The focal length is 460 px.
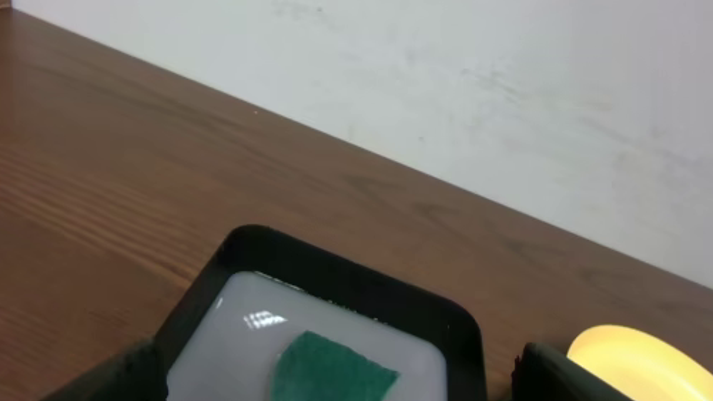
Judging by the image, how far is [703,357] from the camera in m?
0.48

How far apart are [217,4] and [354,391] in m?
0.47

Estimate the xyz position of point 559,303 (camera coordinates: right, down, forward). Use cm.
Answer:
(20.3, 10.3, 46.9)

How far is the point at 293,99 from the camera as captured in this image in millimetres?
595

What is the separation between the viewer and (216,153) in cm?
48.0

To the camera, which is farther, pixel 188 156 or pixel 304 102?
pixel 304 102

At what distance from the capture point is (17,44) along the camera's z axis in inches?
20.71

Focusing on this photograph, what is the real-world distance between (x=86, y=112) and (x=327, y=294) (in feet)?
1.05

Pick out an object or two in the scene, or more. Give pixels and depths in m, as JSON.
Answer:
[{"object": "rectangular tray", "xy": [255, 320], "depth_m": 0.310}]

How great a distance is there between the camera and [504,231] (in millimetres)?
559

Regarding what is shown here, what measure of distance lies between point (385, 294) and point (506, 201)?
0.34 meters

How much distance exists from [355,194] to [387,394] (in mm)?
249

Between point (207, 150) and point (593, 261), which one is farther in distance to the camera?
point (593, 261)

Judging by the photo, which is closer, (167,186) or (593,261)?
(167,186)

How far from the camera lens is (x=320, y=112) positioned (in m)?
0.60

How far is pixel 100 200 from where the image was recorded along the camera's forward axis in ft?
1.18

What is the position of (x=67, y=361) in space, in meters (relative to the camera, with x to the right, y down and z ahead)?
(-0.157, 0.088, 0.244)

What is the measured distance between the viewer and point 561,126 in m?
0.56
